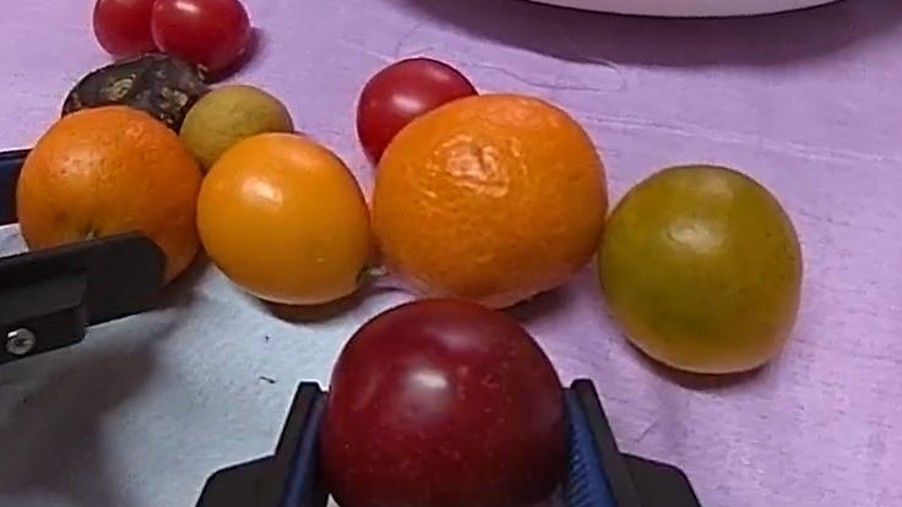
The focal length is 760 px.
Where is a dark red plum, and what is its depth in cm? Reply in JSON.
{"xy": [444, 423], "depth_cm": 9.6}
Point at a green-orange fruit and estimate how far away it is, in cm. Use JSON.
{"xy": [696, 267], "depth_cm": 12.1}
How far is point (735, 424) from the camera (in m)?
0.133
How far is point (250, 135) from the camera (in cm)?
17.1
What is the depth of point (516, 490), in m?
0.099
